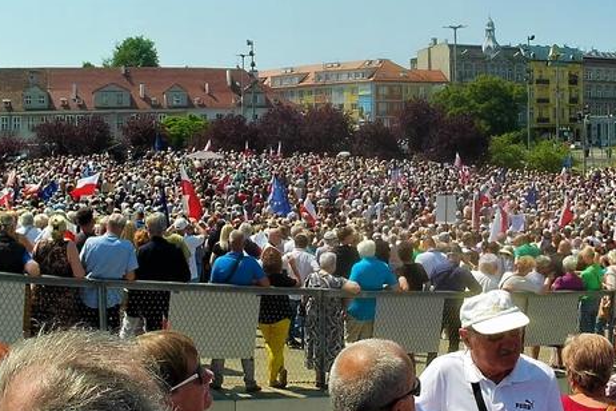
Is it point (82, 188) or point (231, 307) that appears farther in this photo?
point (82, 188)

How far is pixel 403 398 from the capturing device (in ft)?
11.5

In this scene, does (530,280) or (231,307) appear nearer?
(231,307)

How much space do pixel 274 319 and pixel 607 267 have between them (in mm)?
5836

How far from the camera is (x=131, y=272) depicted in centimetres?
929

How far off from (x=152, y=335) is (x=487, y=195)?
1271 inches

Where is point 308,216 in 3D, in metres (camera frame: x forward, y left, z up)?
(24.02, -0.01, -0.26)

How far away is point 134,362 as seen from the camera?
2.13 meters

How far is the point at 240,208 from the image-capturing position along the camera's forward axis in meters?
27.0

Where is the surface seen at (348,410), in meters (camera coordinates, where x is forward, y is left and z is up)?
(3.47, -0.13, -0.67)

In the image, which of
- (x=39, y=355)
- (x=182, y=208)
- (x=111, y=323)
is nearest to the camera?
(x=39, y=355)

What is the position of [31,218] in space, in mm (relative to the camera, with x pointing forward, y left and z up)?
(12381, 3269, -151)

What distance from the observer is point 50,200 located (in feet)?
99.6

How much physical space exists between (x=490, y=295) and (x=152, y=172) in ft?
121

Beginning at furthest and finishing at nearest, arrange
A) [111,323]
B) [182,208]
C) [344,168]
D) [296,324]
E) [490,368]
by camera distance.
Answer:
[344,168] > [182,208] > [296,324] > [111,323] > [490,368]

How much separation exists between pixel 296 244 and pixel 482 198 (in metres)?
20.4

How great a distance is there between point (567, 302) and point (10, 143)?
223ft

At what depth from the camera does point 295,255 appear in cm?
1261

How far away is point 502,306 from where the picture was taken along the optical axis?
15.4ft

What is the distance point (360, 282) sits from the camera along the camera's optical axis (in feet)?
33.3

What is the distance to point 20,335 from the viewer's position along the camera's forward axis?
7853mm

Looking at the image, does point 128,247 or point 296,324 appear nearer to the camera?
point 128,247

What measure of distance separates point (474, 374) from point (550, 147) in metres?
78.1
